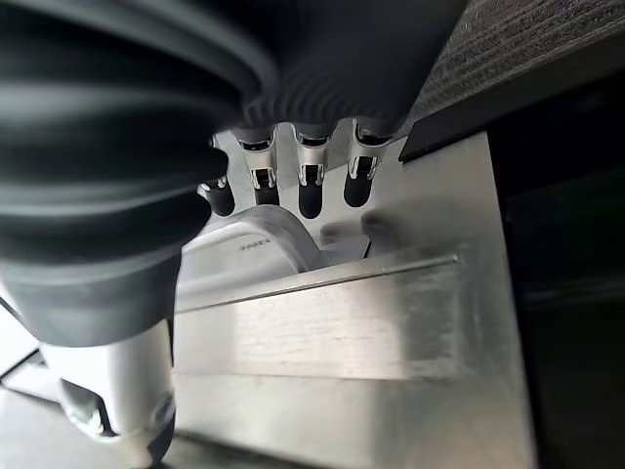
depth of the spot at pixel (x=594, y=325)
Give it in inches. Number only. 4
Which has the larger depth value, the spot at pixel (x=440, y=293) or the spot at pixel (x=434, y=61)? spot at pixel (x=440, y=293)
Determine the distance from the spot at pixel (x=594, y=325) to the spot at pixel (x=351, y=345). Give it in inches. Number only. 4
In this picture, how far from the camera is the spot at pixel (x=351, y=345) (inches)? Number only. 5
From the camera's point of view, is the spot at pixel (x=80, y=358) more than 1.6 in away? yep
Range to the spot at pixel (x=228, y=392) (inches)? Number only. 6
